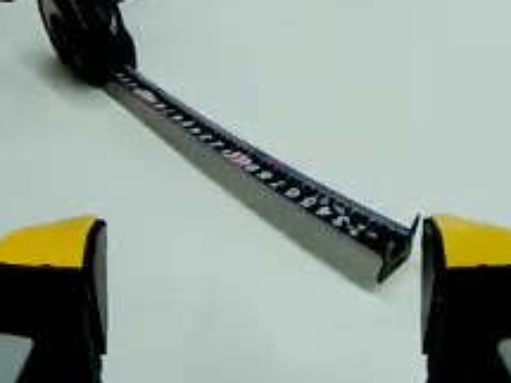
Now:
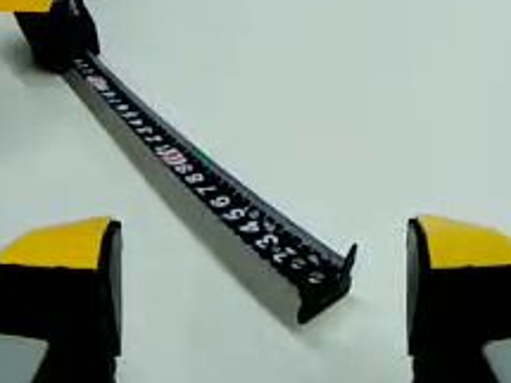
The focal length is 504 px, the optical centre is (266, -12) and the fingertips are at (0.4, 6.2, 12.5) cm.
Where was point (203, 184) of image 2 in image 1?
[271, 179]
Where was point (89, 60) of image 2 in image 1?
[129, 74]
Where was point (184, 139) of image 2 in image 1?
[244, 143]
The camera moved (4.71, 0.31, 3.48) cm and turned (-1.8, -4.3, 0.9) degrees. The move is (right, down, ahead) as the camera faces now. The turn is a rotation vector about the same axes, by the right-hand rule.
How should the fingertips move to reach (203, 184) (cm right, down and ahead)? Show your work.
Match in image 1: (271, 179)
Lens distortion: large, but it mostly cancels out here
Without the rotation = (271, 179) rotated by (1.8, 4.3, -0.9) degrees = (312, 161)
Shift in x = 312 - 203 = 109 px
Pixels from centre = 312 - 266 = 46 px
Depth = (focal length * move right - pixels from centre * move ahead) / shift = (504 * 4.71 - 46 * 3.48) / 109 = (2373.84 - 160.08) / 109 = 2213.76 / 109 = 20.3 cm
Right of the camera: about -2.7 cm
Down from the camera: about 8.4 cm
Offset = (right, down, depth) - fingertips = (-2.7, 8.4, 20.3) - (0.4, 6.2, 12.5) = (-3.1, 2.2, 7.8) cm
Would the fingertips close on that exact spot? no
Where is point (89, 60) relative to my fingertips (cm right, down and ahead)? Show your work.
Match in image 1: (129, 74)
Lens distortion: small
Without the rotation = (129, 74) rotated by (1.8, 4.3, -0.9) degrees = (171, 58)
Shift in x = 171 - 89 = 82 px
Pixels from centre = 171 - 266 = -95 px
Depth = (focal length * move right - pixels from centre * move ahead) / shift = (504 * 4.71 - (-95) * 3.48) / 82 = (2373.84 - (-330.6)) / 82 = 2704.44 / 82 = 33.0 cm
Right of the camera: about -12.2 cm
Down from the camera: about 5.0 cm
Offset = (right, down, depth) - fingertips = (-12.2, 5.0, 33.0) - (0.4, 6.2, 12.5) = (-12.6, -1.2, 20.5) cm
Would the fingertips close on that exact spot? no
